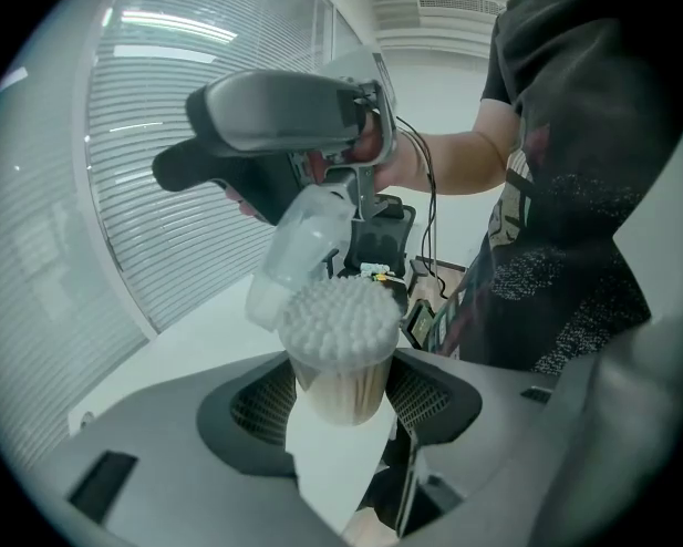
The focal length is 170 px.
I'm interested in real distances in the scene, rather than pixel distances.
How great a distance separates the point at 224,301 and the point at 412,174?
0.575 m

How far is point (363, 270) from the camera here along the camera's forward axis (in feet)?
4.053

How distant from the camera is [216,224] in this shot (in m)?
0.451

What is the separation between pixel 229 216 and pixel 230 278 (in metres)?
0.223

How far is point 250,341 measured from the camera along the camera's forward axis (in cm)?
35.3

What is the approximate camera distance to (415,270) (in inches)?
33.94

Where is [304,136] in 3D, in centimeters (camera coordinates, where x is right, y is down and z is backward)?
(-1.7, -6.5, -6.5)

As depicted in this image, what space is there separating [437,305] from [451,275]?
74.0cm

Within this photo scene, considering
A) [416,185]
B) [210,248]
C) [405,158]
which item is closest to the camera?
[405,158]

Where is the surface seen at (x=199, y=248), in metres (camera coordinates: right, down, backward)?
(-0.439, -0.076, -0.421)

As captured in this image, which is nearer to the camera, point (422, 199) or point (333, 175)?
point (333, 175)

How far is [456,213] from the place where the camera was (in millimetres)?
1782

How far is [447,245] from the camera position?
203.3 cm

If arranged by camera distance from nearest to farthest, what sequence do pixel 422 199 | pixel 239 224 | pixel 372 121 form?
1. pixel 372 121
2. pixel 239 224
3. pixel 422 199

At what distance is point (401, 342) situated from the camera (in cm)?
35.6

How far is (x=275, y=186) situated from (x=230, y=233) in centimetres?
52.2

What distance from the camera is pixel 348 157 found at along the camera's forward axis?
0.408ft

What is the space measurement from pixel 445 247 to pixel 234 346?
8.055 feet

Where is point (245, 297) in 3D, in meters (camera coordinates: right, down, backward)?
(-0.304, 0.076, -0.481)

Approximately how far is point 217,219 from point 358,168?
0.539m

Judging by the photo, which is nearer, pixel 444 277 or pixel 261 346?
pixel 261 346

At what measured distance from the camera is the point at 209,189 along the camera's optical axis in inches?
15.56

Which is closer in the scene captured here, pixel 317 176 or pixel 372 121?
pixel 372 121
